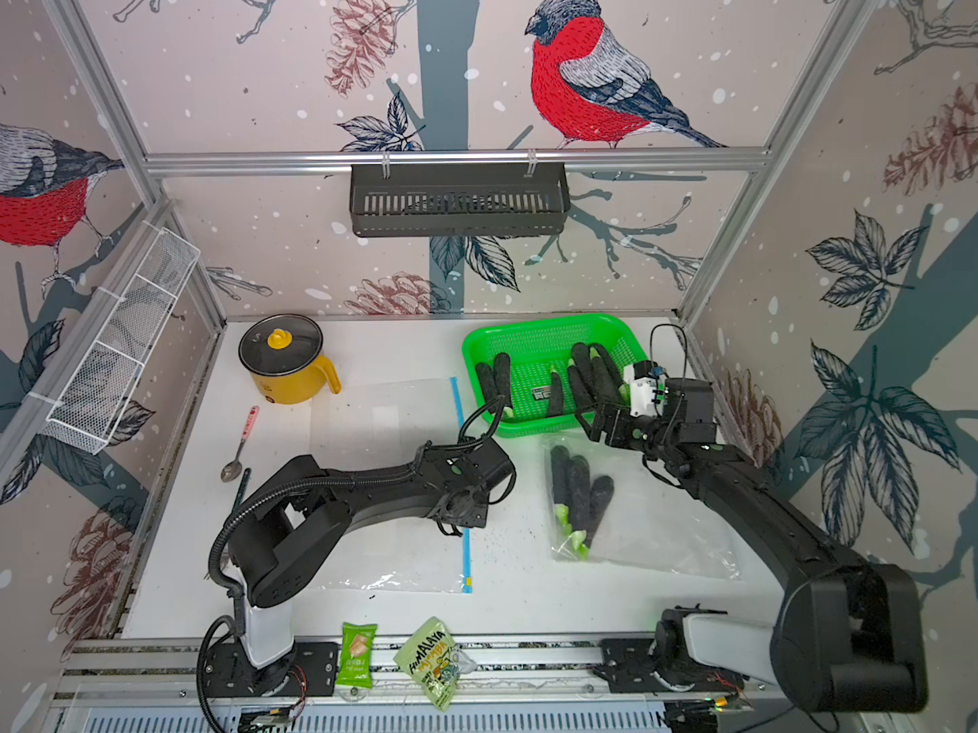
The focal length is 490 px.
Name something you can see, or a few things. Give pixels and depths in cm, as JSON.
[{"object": "white wire mesh basket", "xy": [99, 384], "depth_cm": 82.8}, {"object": "small green snack packet", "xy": [356, 669], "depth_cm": 73.5}, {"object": "black hanging wire shelf", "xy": [423, 201], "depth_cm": 108.3}, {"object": "green printed snack bag", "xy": [430, 653], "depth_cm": 75.1}]
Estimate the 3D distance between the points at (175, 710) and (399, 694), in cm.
32.9
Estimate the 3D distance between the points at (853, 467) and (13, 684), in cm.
127.3
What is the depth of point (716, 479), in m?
0.589
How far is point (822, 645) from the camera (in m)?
0.413
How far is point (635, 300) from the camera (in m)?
1.247
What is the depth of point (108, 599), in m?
0.862
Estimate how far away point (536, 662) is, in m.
0.763
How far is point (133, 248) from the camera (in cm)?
86.6
